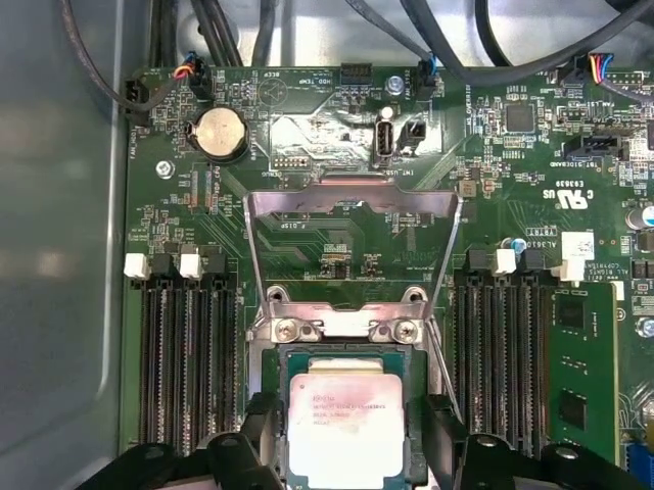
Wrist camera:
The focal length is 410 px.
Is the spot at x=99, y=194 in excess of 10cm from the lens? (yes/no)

yes

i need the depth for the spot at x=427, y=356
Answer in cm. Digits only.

15.9

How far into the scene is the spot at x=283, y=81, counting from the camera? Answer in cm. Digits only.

16.8

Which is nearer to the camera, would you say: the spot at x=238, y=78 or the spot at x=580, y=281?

spot at x=580, y=281

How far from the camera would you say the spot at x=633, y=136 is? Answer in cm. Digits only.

16.4

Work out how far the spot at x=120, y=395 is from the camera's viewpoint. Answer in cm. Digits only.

16.0

